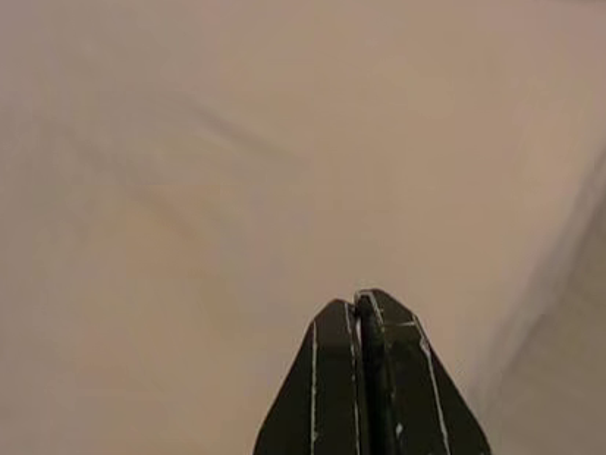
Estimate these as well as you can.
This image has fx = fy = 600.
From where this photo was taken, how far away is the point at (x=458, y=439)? 0.071 metres
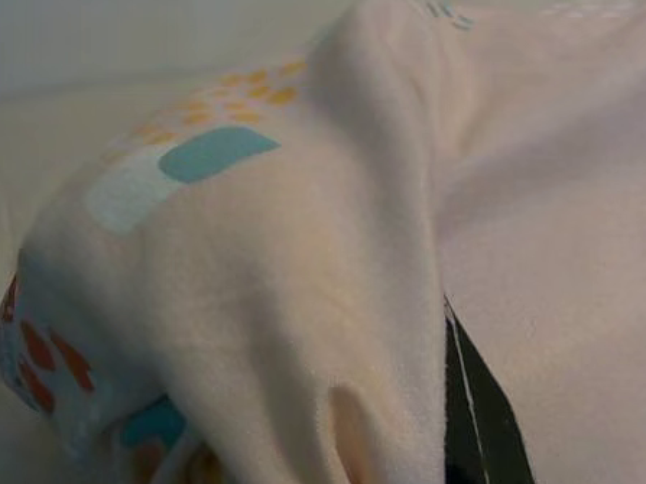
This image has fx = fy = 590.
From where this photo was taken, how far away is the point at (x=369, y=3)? 0.139 metres
